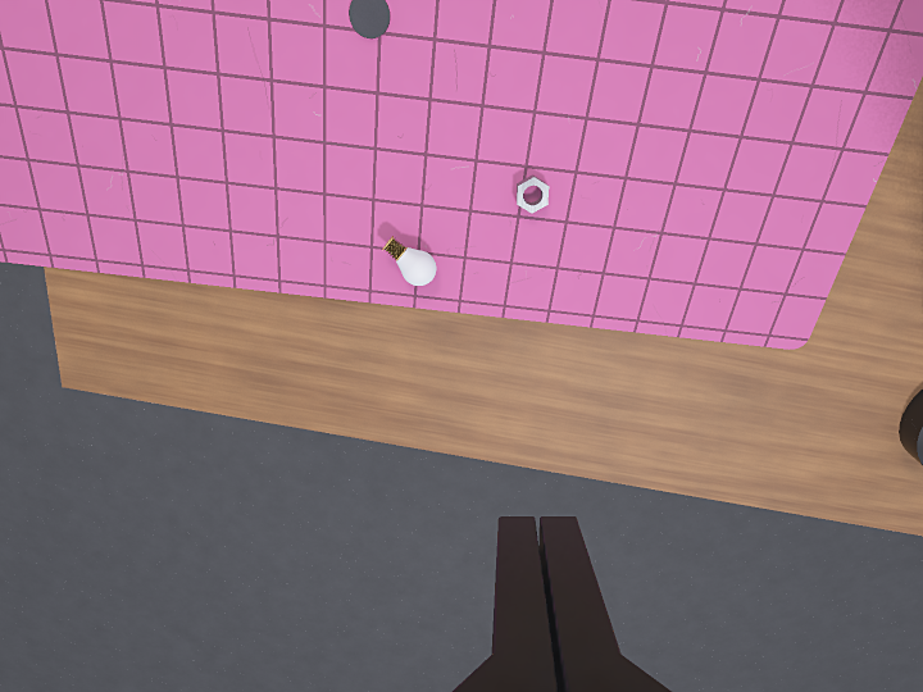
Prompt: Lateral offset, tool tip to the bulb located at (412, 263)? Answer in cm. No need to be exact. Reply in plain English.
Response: The lateral shift required before the jaws line up with the bulb located at (412, 263) is 5 cm left.

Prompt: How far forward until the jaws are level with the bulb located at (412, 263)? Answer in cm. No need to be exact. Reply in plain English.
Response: The forward distance from the fingertips along the gripper's pointing direction to the bulb located at (412, 263) is 26 cm.

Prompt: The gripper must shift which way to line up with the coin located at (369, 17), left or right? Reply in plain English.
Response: Relative to my fingers, the coin located at (369, 17) is on my left.

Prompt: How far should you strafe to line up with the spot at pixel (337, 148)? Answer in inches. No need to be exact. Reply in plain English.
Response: The lateral move that lines the hand up with the spot at pixel (337, 148) is 4 in left.

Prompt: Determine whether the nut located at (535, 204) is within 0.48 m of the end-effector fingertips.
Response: Yes.

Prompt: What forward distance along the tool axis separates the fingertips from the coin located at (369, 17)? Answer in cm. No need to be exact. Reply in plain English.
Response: For the fingertips to be even with the coin located at (369, 17), the arm must advance 27 cm.

